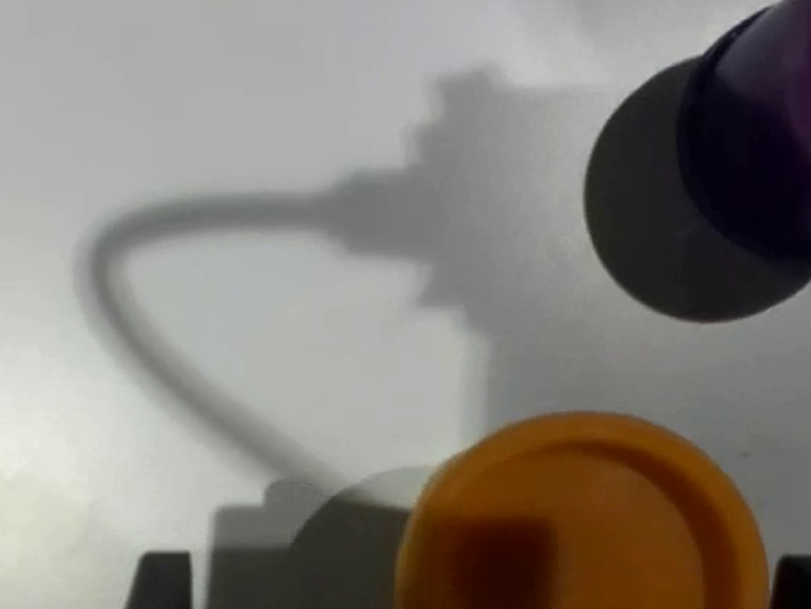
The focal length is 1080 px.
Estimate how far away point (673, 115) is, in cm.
20.2
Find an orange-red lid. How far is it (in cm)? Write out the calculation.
Location: (579, 574)
Endpoints: (395, 595), (766, 595)
Size in the image = 766 − 395 = 371 px
Physical size ≈ 5.4 cm
Depth = focal length × physical size ÷ size in the image = 1080 × 5.4 ÷ 371 = 15.7 cm
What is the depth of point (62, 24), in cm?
20.2
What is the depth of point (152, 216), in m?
0.20
